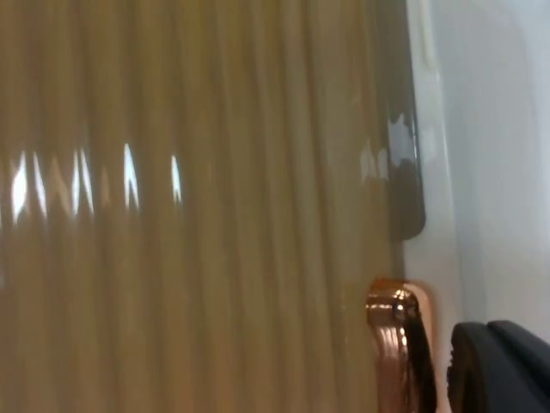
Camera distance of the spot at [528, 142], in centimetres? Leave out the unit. 22.3
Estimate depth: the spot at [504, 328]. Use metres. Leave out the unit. 0.114
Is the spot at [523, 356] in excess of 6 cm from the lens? Yes
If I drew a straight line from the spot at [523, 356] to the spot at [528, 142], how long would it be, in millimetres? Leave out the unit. 148
